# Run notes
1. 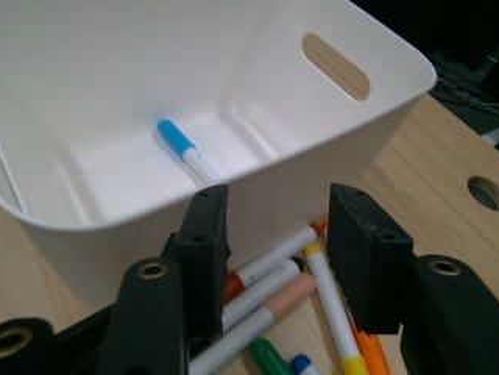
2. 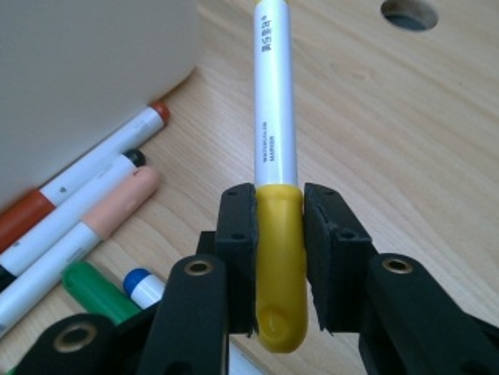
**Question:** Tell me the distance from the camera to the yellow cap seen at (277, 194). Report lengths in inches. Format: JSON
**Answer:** {"value_in": 3.7}

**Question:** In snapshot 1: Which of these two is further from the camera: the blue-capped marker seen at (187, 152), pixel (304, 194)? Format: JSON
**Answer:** {"value": "blue-capped marker seen at (187, 152)"}

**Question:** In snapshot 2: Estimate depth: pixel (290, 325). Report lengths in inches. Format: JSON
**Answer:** {"value_in": 3.4}

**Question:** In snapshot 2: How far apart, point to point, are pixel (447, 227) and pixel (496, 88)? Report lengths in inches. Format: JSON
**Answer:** {"value_in": 5.3}

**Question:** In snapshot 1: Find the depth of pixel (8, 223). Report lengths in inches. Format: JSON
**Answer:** {"value_in": 10.2}

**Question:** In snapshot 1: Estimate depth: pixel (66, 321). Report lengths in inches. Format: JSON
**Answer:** {"value_in": 8.9}

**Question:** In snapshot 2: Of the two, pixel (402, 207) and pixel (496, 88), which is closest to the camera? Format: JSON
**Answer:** {"value": "pixel (402, 207)"}

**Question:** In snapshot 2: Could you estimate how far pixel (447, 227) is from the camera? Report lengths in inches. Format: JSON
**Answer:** {"value_in": 7.7}

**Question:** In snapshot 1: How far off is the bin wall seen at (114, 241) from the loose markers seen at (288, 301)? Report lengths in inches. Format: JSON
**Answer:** {"value_in": 6.4}

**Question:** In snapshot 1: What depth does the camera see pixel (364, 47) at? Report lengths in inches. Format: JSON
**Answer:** {"value_in": 10.3}

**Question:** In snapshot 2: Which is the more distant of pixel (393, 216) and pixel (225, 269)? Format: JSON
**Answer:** {"value": "pixel (393, 216)"}

